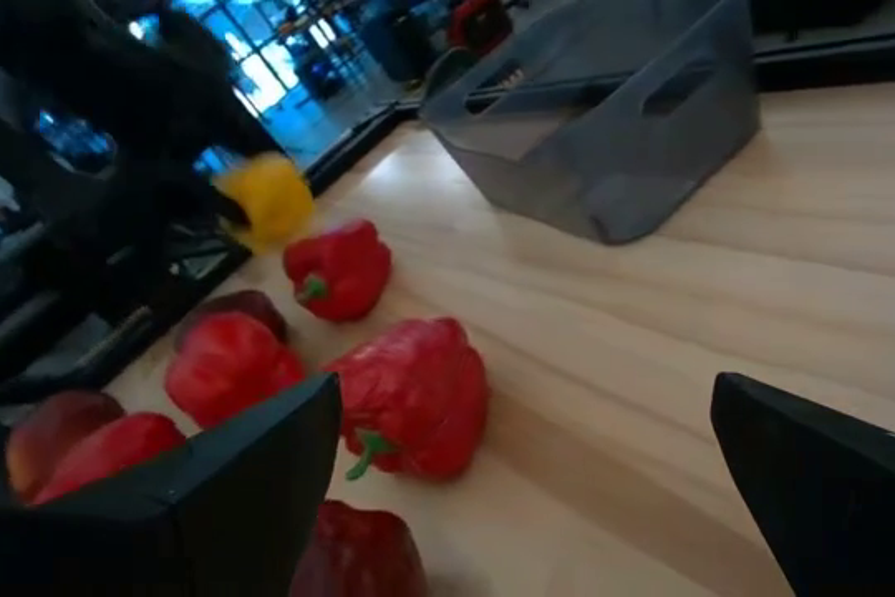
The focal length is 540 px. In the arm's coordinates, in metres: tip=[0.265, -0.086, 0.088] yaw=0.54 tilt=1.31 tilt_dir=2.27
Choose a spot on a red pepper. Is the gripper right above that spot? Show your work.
Red pepper: at (335, 262)
Going straight down, the gripper lands at: (689, 592)
Error right in the image ~ -0.162 m
Error up in the image ~ 0.241 m
Image right, in the arm's axes = (cos(yaw), sin(yaw)) = (cos(0.54), sin(0.54)) = (0.858, 0.514)
Image up, in the arm's axes = (-sin(yaw), cos(yaw)) = (-0.514, 0.858)
Move = error right * image right + error up * image up = -0.162 * (0.858, 0.514) + 0.241 * (-0.514, 0.858) = (-0.263, 0.124) m
New position = tip + move = (0.265, -0.086) + (-0.263, 0.124) = (0.002, 0.038) m
Length of the move = sqrt((-0.263)**2 + 0.124**2) = 0.291 m
Lined up (within 0.02 m)? 0.291 >= 0.02, so no
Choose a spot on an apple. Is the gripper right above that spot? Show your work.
Apple: at (73, 413)
Going straight down, the gripper lands at: (689, 592)
Error right in the image ~ -0.385 m
Error up in the image ~ 0.186 m
Image right, in the arm's axes = (cos(yaw), sin(yaw)) = (cos(0.54), sin(0.54)) = (0.858, 0.514)
Image up, in the arm's axes = (-sin(yaw), cos(yaw)) = (-0.514, 0.858)
Move = error right * image right + error up * image up = -0.385 * (0.858, 0.514) + 0.186 * (-0.514, 0.858) = (-0.426, -0.038) m
New position = tip + move = (0.265, -0.086) + (-0.426, -0.038) = (-0.161, -0.124) m
Length of the move = sqrt((-0.426)**2 + (-0.038)**2) = 0.428 m
Lined up (within 0.02 m)? 0.428 >= 0.02, so no
